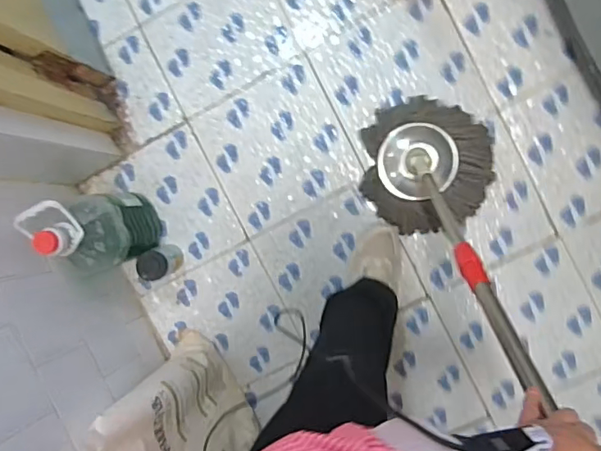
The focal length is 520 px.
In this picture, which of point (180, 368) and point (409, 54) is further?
point (409, 54)

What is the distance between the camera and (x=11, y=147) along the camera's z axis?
1.053 m

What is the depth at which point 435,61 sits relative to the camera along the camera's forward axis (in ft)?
3.786

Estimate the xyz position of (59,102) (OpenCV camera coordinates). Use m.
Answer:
(-0.473, -0.240, 1.029)

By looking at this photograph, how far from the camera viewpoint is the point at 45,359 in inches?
34.04

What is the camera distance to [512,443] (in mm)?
384

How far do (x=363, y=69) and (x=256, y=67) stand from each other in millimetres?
242

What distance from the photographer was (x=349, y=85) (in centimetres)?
119.0

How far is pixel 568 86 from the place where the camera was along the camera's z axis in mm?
1129

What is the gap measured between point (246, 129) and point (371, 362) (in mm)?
583

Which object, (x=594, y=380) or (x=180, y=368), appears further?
(x=594, y=380)

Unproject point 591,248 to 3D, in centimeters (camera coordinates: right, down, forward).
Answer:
(63.6, 5.0, 114.7)

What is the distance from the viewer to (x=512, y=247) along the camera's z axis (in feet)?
3.839

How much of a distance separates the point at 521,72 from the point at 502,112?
0.092 metres

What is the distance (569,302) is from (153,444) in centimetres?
92.4

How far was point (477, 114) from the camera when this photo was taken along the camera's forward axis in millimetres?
1151

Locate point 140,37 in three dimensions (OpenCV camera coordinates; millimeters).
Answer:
(-375, -440, 1237)

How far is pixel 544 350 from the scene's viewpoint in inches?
46.01

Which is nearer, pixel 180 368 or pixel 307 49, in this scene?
pixel 180 368

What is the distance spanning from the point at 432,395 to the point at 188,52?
38.44 inches

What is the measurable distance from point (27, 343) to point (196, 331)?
1.330 ft
